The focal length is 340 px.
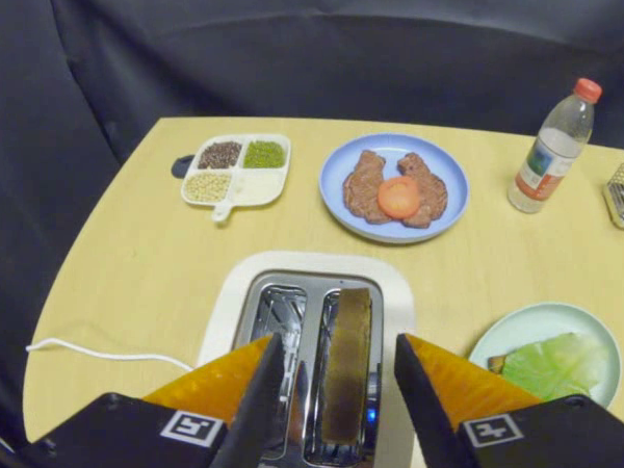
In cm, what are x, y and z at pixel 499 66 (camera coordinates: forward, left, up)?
(50.6, -36.9, 37.5)

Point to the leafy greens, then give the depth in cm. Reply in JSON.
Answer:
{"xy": [552, 365], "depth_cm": 25.4}

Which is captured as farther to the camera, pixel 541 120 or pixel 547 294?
pixel 541 120

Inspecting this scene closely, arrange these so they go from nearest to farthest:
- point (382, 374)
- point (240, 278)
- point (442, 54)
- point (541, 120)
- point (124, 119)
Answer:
point (382, 374), point (240, 278), point (442, 54), point (541, 120), point (124, 119)

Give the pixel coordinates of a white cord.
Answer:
[114,357]

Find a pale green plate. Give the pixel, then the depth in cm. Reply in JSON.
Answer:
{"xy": [542, 320], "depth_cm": 29.9}

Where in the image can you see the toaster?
(308, 381)

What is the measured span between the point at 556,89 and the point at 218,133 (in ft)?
2.345

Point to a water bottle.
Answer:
(554,147)

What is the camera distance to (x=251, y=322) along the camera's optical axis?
0.612 feet

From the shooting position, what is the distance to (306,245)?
410mm

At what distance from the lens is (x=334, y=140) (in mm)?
525

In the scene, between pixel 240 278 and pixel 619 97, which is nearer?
pixel 240 278

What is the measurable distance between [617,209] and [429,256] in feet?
1.131

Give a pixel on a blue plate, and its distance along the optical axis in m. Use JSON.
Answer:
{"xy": [393, 187], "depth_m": 0.425}

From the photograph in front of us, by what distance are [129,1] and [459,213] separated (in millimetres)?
737

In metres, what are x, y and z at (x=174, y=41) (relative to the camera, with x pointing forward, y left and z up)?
(0.514, 0.290, 0.419)

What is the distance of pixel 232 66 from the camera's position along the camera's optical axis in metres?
0.571

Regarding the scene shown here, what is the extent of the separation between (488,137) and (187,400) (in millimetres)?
617

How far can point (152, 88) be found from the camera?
0.613 metres

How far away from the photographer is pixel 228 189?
0.440m

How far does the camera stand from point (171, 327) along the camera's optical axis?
337mm

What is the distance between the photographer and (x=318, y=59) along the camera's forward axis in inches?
21.94
